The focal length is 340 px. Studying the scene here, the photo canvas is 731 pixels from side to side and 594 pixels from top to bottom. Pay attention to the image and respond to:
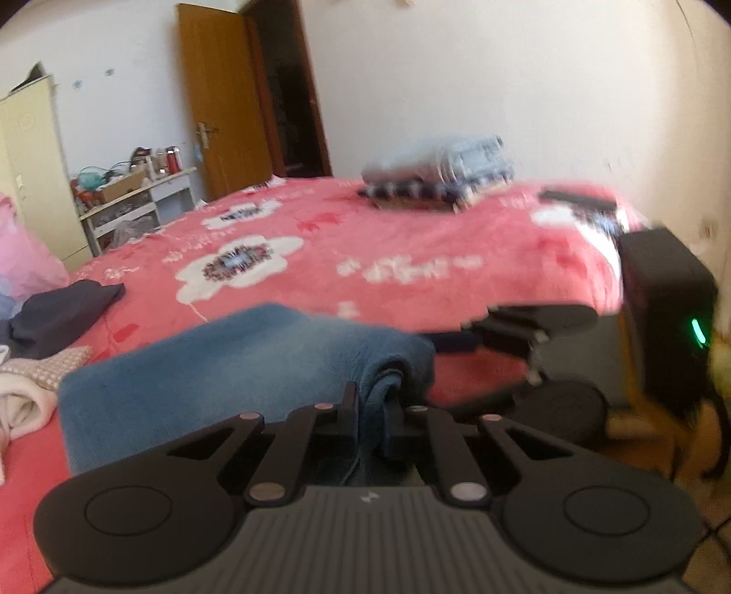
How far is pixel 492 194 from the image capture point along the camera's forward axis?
643 millimetres

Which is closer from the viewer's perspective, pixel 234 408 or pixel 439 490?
pixel 439 490

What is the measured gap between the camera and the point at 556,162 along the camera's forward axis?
1217 millimetres

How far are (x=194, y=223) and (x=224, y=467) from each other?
1.088m

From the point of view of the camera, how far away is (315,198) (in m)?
0.881

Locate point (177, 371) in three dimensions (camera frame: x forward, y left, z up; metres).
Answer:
(0.199, 0.125, -0.038)

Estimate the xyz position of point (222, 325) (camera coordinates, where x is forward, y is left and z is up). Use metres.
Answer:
(0.246, 0.111, -0.009)

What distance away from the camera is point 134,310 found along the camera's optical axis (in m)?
0.487

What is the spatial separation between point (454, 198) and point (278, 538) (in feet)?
1.978

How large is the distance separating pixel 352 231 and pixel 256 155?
232.0 centimetres

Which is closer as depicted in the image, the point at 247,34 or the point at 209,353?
the point at 209,353

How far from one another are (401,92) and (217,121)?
1344 mm

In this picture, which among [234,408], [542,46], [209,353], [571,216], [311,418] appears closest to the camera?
[311,418]

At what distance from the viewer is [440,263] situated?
0.404 m

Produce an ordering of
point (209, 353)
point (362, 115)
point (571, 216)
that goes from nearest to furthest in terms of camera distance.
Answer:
1. point (209, 353)
2. point (571, 216)
3. point (362, 115)

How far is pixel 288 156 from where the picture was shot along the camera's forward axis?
2.969 meters

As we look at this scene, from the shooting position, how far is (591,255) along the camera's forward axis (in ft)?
1.216

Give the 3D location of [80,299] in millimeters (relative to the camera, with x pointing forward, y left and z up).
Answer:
(481, 545, 25)

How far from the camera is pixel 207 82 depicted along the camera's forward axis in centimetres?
181.5

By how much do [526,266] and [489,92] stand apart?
1.342m

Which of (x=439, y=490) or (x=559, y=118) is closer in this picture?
(x=439, y=490)

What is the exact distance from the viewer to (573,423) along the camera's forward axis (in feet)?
0.374

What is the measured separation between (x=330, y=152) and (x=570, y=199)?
74.66 inches
